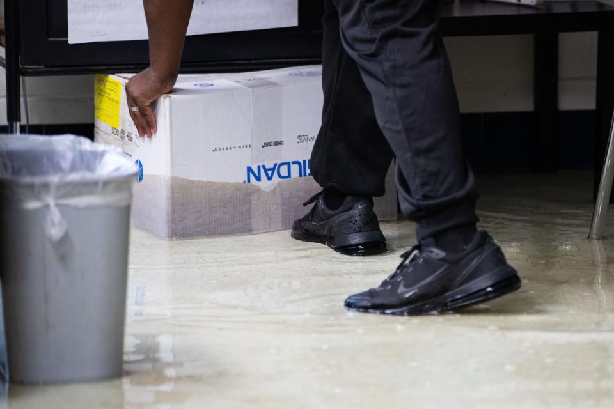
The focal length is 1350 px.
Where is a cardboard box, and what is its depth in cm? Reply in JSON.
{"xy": [222, 153], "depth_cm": 266.9}
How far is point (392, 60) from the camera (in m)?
2.123
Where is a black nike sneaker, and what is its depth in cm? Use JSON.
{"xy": [441, 280], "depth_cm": 215.6}
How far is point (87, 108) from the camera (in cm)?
338.6
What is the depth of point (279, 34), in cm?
287.6
